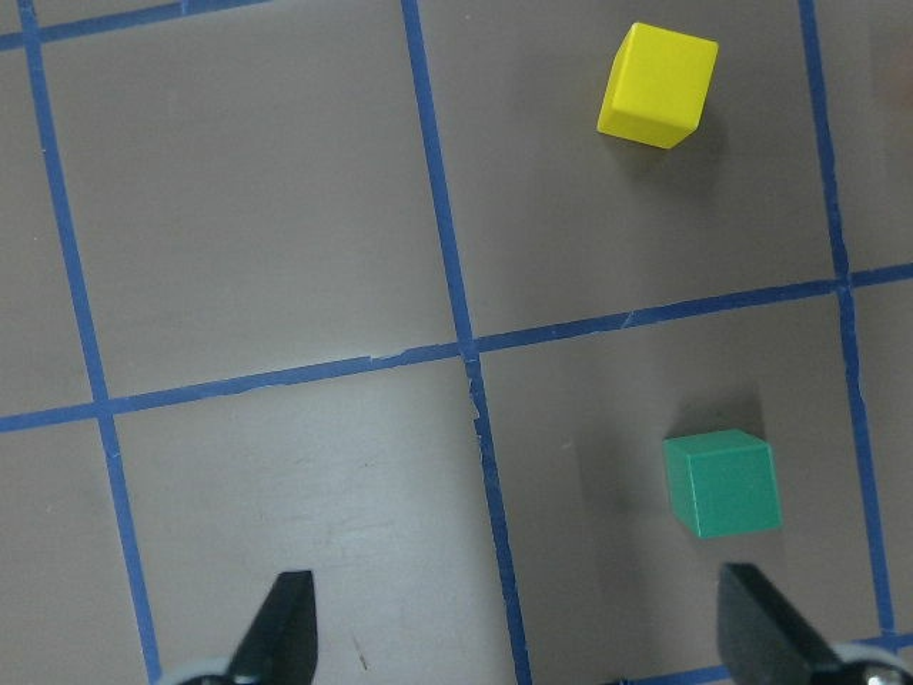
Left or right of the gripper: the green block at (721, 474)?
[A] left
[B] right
[B] right

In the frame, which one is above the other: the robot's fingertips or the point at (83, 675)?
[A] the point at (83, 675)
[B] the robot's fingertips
[B] the robot's fingertips

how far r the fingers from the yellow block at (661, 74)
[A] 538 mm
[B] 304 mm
[B] 304 mm

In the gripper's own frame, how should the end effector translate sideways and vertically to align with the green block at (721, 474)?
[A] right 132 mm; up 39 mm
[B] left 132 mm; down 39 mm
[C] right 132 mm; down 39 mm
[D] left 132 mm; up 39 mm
[C] right 132 mm; down 39 mm

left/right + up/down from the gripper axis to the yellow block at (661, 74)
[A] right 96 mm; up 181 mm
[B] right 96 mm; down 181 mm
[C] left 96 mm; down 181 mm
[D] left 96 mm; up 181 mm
[A] right 96 mm; up 181 mm

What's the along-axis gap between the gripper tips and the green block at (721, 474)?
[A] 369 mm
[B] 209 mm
[B] 209 mm

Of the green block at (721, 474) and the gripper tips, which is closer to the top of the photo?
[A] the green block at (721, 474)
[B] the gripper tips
[A] the green block at (721, 474)

